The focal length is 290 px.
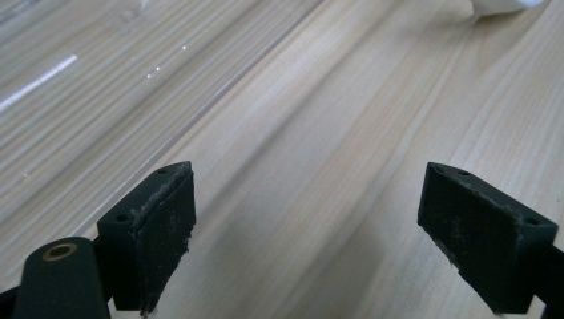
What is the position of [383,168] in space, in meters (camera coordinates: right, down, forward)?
(0.048, 0.004, 0.133)

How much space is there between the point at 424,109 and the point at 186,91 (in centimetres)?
12.1

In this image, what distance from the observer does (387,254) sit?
120 mm

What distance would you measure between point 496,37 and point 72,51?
237 mm

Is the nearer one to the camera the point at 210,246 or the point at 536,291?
the point at 536,291

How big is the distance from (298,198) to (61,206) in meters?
0.104

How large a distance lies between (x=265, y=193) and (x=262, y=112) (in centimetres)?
4.1

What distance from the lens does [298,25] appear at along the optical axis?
16.4cm

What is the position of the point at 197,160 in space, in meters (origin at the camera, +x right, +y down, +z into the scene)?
(-0.039, 0.001, 0.134)

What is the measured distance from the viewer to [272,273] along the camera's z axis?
116mm

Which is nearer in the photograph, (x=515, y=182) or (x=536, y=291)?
(x=536, y=291)

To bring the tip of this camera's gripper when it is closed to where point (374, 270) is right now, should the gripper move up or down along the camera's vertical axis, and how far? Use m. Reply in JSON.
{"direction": "down", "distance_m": 0.039}

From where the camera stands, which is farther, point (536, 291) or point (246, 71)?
point (246, 71)

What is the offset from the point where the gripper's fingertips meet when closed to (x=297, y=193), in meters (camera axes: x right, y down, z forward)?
(-0.003, 0.009, 0.016)

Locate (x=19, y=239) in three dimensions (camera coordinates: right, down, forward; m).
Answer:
(-0.110, 0.034, 0.120)

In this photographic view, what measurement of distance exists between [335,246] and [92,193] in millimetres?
109

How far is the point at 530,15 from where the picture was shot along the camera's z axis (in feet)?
0.551

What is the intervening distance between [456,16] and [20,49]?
9.70 inches

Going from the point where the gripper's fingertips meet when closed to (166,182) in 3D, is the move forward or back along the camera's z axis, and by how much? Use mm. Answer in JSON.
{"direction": "back", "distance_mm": 33}

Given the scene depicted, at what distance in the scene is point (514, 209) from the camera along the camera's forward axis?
67mm

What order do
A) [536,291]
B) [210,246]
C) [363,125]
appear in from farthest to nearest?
[363,125] → [210,246] → [536,291]

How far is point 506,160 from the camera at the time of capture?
0.444ft

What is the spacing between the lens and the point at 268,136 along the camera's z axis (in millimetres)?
139

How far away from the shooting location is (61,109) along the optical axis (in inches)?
5.62

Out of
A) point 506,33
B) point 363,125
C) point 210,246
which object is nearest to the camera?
point 210,246

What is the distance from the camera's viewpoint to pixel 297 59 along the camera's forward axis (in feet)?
0.510

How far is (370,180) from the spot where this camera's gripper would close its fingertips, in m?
0.036
